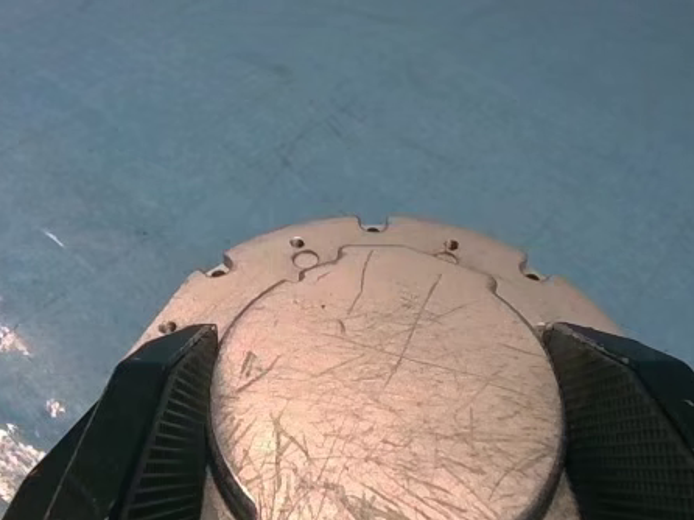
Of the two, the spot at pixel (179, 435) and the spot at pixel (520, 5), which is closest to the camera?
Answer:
The spot at pixel (179, 435).
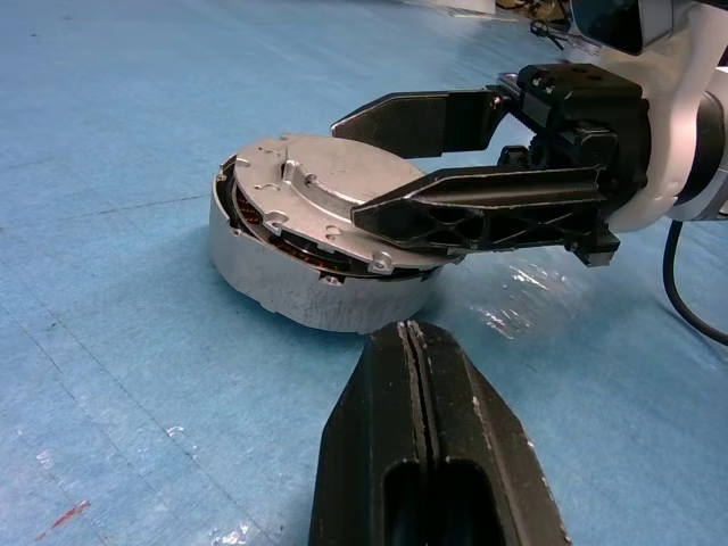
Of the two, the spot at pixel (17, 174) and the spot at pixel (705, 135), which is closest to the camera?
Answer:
The spot at pixel (705, 135).
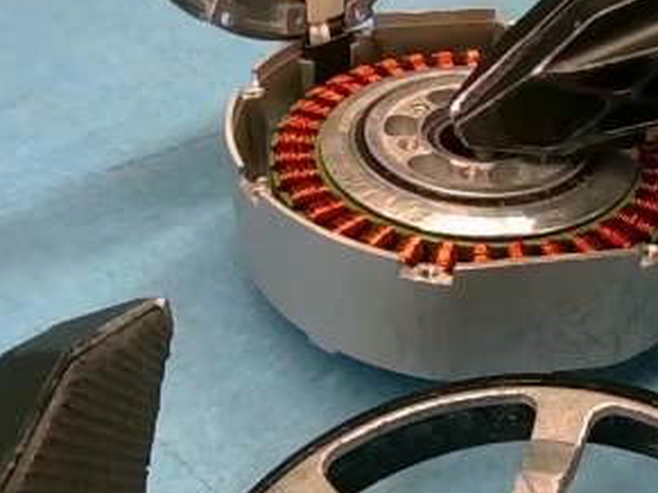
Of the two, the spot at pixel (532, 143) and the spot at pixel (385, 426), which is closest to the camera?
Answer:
The spot at pixel (385, 426).
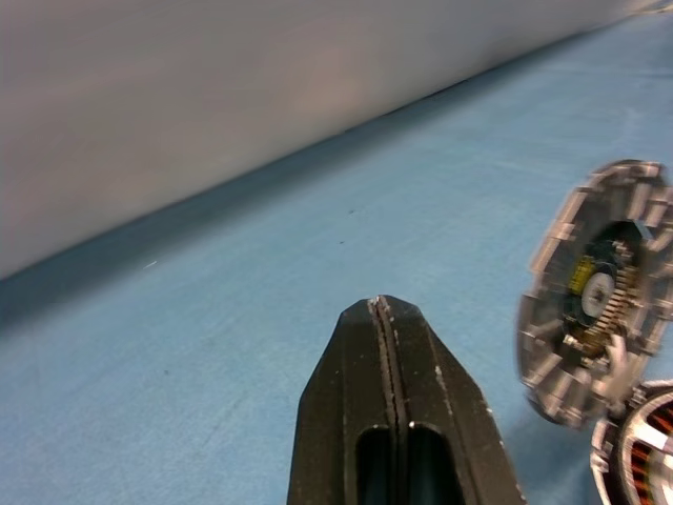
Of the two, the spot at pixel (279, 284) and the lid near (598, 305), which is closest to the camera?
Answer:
The lid near (598, 305).
